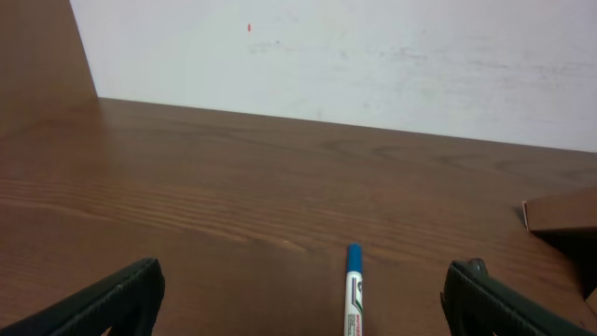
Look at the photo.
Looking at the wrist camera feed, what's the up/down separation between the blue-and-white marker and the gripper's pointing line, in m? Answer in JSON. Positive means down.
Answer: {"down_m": 0.143}
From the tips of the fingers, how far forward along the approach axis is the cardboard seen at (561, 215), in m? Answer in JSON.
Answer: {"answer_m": 0.197}
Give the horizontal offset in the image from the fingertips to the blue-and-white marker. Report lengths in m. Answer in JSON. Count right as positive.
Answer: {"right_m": 0.044}
